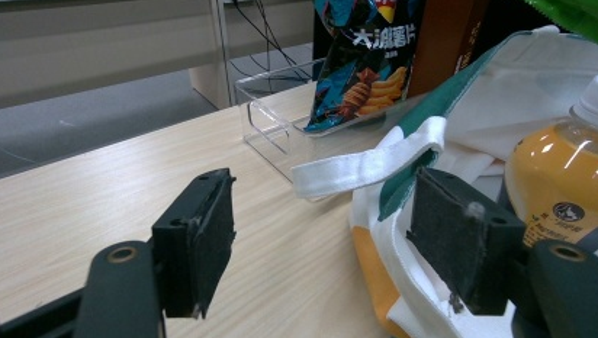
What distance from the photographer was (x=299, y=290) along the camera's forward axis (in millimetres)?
244

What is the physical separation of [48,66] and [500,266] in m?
1.555

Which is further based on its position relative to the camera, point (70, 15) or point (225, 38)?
point (225, 38)

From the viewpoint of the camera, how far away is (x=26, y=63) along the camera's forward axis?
3.747ft

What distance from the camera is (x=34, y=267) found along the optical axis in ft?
0.847

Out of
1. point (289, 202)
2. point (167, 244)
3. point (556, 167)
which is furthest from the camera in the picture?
point (289, 202)

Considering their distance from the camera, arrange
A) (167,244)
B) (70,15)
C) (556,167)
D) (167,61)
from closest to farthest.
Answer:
1. (167,244)
2. (556,167)
3. (70,15)
4. (167,61)

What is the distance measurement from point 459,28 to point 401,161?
9.62 inches

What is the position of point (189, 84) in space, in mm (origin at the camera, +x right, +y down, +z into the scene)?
(-762, -586, 2185)

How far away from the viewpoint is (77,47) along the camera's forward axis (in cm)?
121.3

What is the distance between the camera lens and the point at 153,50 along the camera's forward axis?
1.389m

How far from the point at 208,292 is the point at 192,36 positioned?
1.604 meters

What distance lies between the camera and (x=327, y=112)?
15.63 inches

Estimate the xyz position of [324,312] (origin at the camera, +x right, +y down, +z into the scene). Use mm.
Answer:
(19, 105, 231)

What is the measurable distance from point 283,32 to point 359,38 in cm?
150.7

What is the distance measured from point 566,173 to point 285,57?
175.3cm

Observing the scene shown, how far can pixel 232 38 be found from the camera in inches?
62.31

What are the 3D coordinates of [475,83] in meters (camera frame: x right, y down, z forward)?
(0.155, -0.075, 0.274)

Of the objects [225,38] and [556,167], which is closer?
[556,167]

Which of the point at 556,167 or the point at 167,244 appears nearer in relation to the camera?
the point at 167,244

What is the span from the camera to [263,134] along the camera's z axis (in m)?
0.375

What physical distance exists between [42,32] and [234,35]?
2.530 feet

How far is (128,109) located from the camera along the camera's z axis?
1889 millimetres
